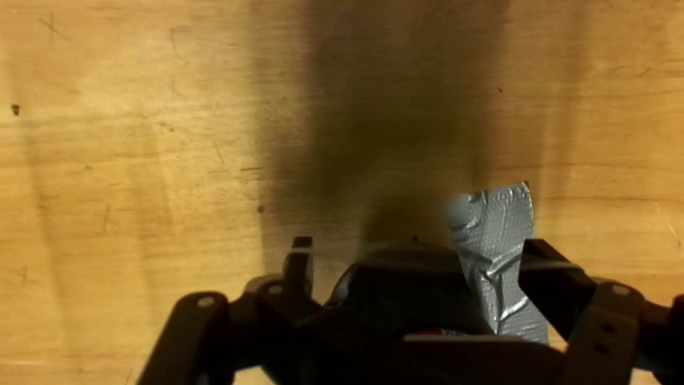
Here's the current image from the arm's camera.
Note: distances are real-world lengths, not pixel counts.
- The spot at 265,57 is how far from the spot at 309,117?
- Around 4 cm.
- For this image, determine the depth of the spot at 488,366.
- Around 9 cm.
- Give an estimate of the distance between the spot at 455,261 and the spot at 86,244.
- Around 22 cm.
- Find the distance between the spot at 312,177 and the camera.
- Around 23 cm.
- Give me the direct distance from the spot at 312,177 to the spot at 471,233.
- Around 10 cm.
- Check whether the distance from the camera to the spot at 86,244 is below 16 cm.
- No.
